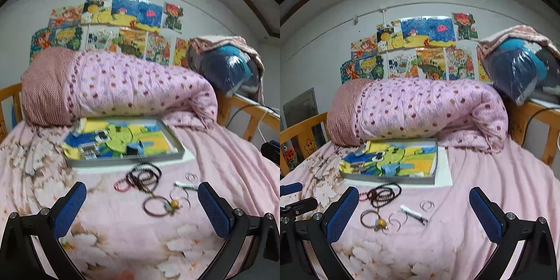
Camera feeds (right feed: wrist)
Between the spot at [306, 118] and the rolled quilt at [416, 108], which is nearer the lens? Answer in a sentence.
Between the rolled quilt at [416, 108] and the spot at [306, 118], the one more in the foreground is the rolled quilt at [416, 108].
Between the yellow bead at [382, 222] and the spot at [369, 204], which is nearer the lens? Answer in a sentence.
Between the spot at [369, 204] and the yellow bead at [382, 222], the one more in the foreground is the yellow bead at [382, 222].
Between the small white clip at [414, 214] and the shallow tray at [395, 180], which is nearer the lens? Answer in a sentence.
Between the shallow tray at [395, 180] and the small white clip at [414, 214], the one more in the foreground is the small white clip.
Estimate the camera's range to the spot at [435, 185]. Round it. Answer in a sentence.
The spot at [435, 185] has a depth from the camera of 37 cm.
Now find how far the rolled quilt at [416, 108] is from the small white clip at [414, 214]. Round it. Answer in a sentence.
Taking depth into account, the small white clip at [414, 214] and the rolled quilt at [416, 108] are 39 cm apart.
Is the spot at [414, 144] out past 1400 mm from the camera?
Nope
